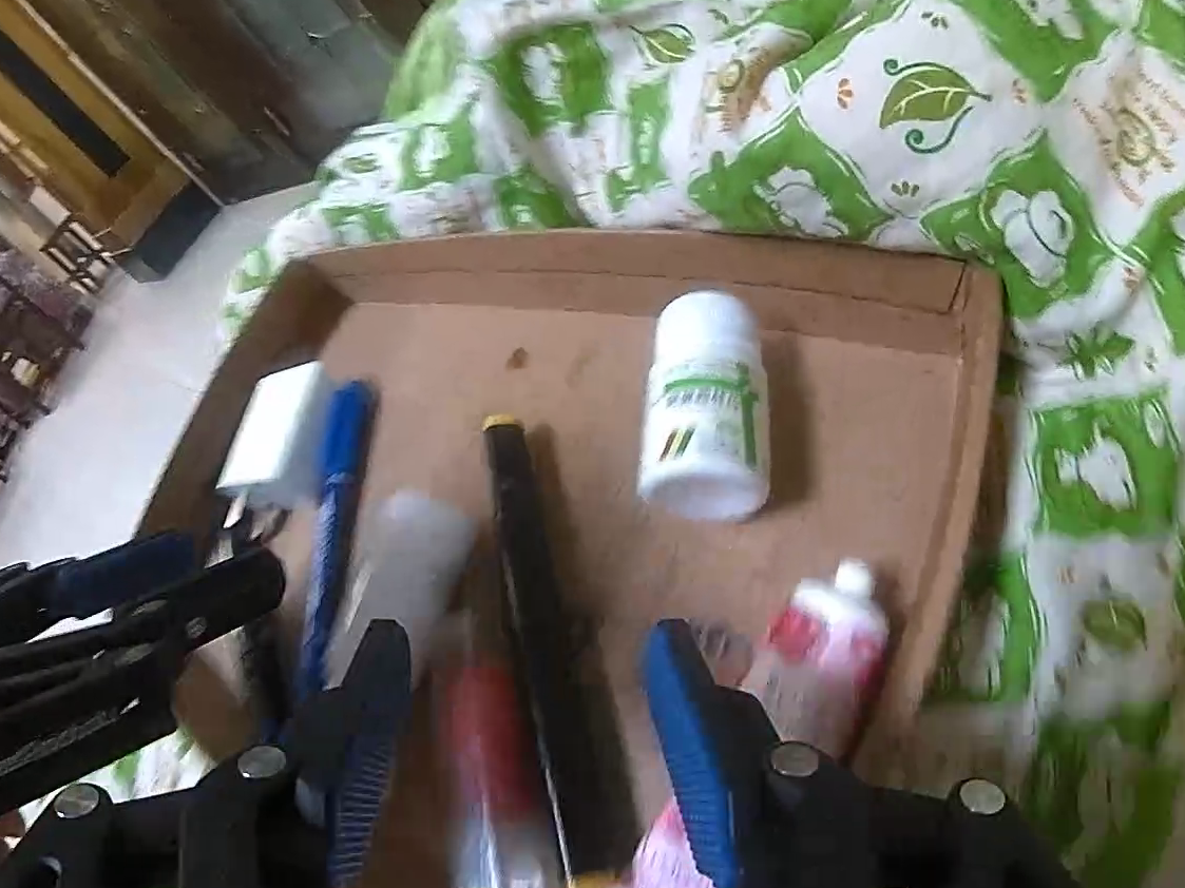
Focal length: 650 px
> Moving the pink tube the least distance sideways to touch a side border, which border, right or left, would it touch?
right
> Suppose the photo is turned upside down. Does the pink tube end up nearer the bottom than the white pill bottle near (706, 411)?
no
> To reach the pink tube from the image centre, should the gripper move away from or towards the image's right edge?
towards
